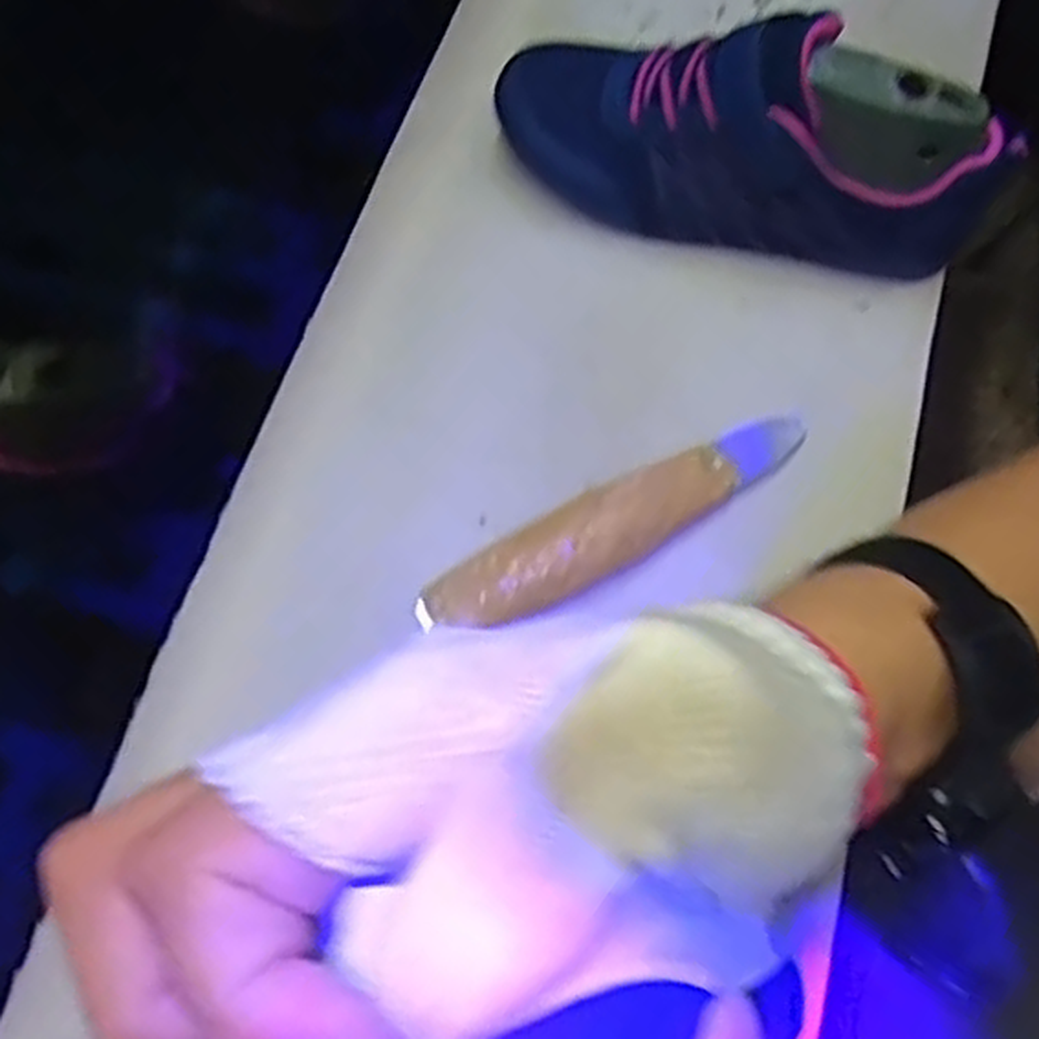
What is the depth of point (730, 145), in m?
0.425
